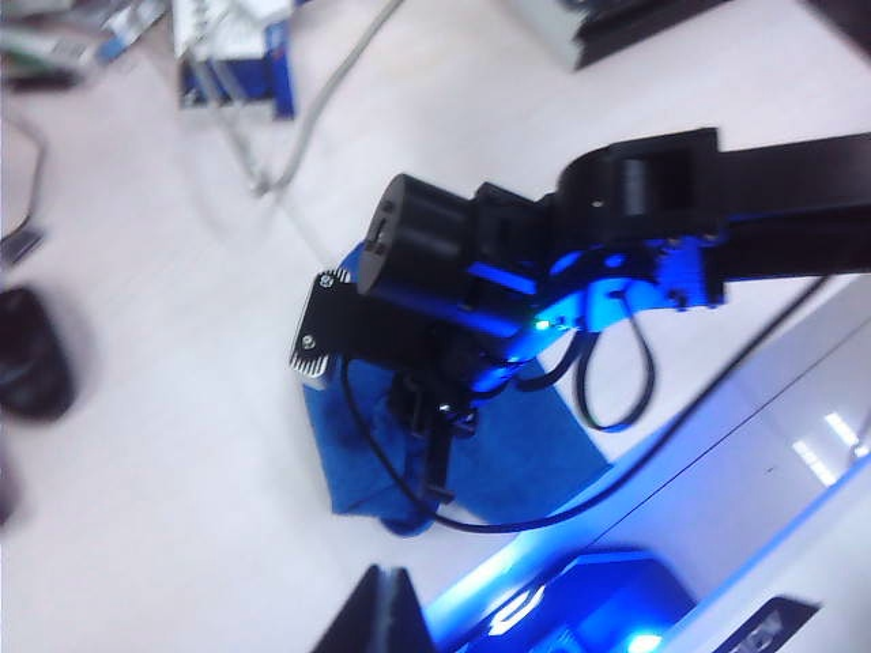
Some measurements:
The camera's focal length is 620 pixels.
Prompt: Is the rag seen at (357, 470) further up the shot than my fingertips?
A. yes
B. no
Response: A. yes

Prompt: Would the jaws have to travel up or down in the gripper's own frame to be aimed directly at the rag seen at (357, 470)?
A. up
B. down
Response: B. down

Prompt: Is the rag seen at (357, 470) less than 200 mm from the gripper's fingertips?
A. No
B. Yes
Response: A. No

